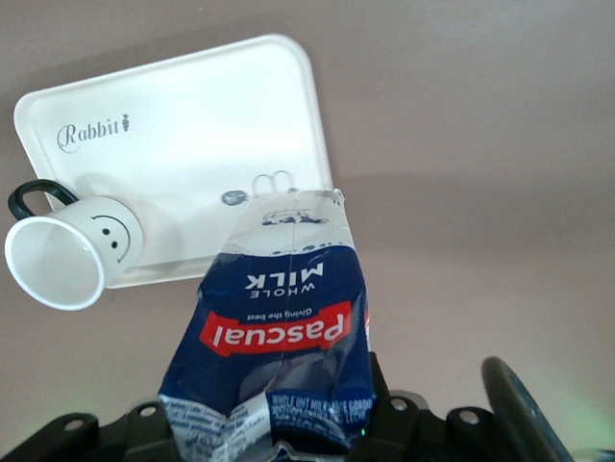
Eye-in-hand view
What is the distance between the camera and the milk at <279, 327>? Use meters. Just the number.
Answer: 0.116
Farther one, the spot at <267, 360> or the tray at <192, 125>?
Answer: tray at <192, 125>
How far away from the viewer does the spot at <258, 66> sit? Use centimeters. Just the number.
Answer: 33.7
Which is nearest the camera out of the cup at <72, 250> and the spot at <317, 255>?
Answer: spot at <317, 255>
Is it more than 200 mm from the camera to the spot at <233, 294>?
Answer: no
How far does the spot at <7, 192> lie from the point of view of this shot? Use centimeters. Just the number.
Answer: 41.5
